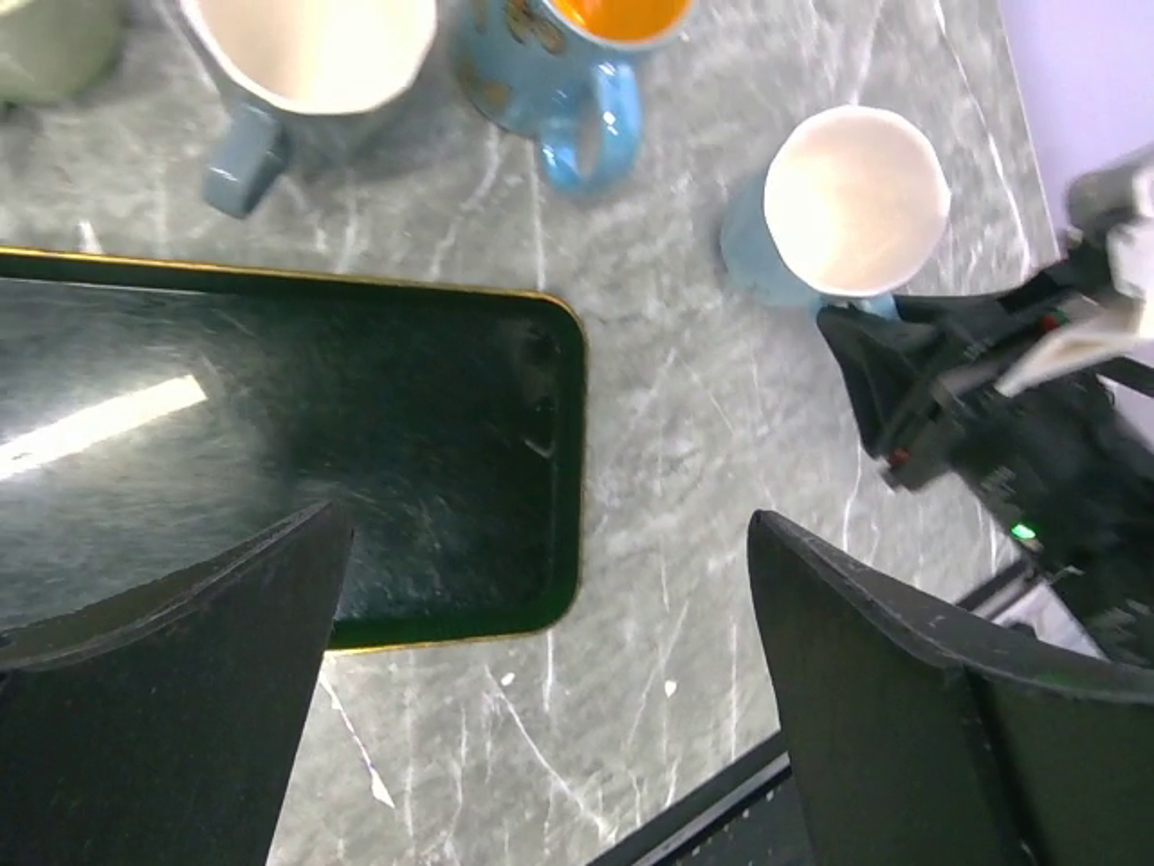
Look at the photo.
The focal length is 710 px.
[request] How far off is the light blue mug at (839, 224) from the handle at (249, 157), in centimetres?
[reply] 26.4 centimetres
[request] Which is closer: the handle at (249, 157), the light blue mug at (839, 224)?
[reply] The handle
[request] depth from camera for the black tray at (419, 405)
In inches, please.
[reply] 14.5 inches
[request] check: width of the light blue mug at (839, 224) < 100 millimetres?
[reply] Yes
